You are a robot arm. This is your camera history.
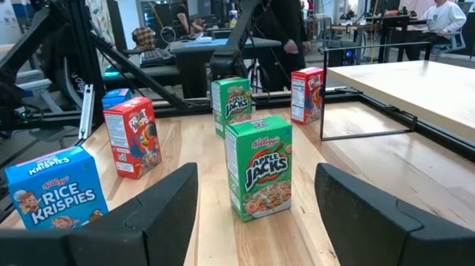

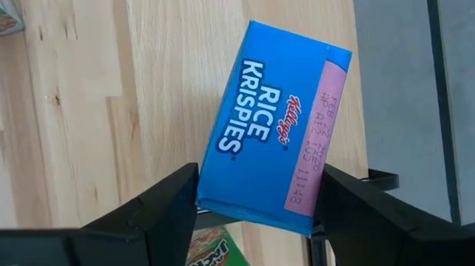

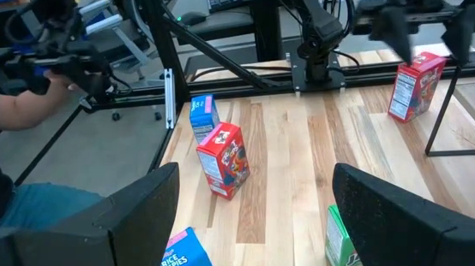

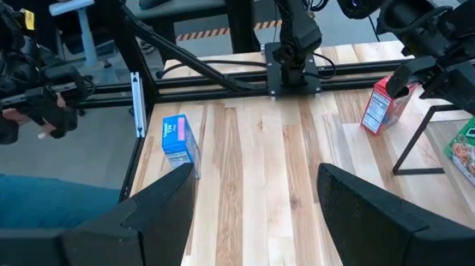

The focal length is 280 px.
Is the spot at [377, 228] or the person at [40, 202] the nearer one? spot at [377, 228]
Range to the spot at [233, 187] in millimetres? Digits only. 557
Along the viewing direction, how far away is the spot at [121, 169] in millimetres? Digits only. 1637
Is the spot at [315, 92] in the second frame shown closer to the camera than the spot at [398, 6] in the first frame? yes
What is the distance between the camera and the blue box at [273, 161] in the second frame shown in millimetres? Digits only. 95
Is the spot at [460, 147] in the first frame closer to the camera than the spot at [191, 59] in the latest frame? yes
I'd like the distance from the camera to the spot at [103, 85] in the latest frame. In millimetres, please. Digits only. 776
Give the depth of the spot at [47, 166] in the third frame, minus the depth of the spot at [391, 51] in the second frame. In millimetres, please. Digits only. 600
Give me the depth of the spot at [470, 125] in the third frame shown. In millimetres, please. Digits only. 543
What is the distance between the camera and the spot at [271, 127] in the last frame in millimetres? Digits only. 640
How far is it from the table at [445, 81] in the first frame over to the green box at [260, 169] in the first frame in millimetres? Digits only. 279
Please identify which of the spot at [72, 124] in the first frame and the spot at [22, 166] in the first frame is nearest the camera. spot at [22, 166] in the first frame
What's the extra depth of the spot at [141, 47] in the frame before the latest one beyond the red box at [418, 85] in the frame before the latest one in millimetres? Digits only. 1510
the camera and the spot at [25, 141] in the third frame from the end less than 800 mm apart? yes
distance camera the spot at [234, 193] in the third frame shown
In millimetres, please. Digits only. 512
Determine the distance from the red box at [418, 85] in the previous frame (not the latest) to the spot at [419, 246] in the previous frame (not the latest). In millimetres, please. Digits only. 552
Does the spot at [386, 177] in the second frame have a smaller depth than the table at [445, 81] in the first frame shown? yes
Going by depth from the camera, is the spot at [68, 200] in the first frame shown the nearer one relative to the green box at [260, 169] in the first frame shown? yes
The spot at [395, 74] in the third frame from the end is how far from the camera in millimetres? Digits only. 1414
